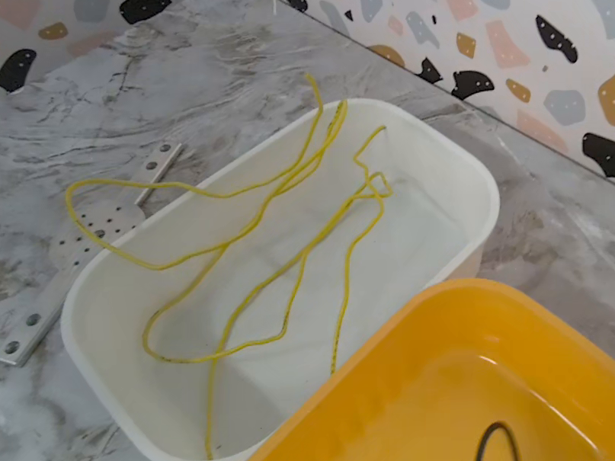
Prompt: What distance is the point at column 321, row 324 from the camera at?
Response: 35.5 centimeters

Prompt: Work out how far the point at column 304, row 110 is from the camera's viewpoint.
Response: 50.0 centimeters

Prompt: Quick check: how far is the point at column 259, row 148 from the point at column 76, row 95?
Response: 26.8 centimeters

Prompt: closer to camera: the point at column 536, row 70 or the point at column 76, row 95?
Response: the point at column 536, row 70

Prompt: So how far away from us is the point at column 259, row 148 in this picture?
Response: 37.5 centimeters

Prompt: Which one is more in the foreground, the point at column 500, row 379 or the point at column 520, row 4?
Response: the point at column 500, row 379

